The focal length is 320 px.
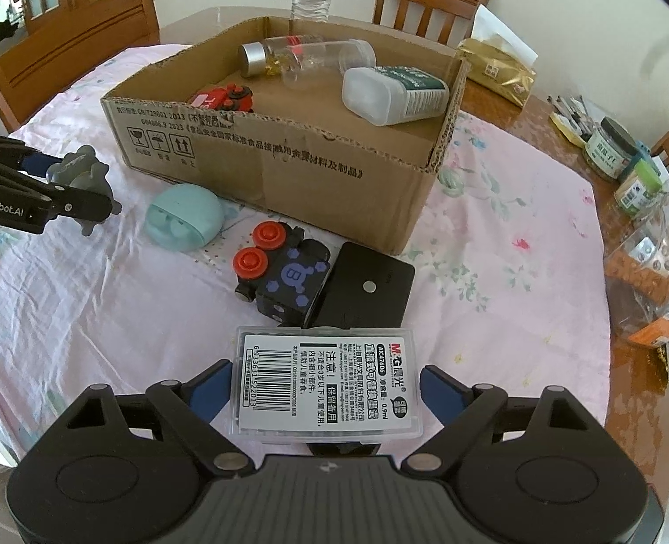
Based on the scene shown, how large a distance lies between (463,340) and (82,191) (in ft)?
0.826

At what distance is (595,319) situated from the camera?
214mm

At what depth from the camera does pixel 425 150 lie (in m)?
0.254

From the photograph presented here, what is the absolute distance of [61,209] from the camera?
0.440 ft

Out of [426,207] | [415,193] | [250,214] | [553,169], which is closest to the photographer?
[415,193]

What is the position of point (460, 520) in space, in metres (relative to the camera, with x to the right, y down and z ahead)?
(0.020, 0.038, 0.037)

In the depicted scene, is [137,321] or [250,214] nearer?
[137,321]

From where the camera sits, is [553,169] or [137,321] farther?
[553,169]

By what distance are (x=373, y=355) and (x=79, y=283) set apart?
8.08 inches

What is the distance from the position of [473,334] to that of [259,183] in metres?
0.168

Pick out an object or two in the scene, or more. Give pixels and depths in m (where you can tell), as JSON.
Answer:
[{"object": "clear labelled case", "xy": [326, 383]}, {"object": "cardboard box", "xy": [296, 165], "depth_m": 0.177}, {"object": "pink tablecloth", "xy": [515, 253], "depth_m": 0.237}]

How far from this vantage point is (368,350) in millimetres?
137

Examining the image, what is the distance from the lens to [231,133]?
173 mm

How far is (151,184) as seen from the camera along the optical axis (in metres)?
0.231

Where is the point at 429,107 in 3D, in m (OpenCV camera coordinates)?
(0.089, -0.154, 0.270)

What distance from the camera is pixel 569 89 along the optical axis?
2.881ft

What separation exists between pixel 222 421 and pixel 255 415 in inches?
1.61

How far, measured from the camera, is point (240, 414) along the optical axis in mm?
118
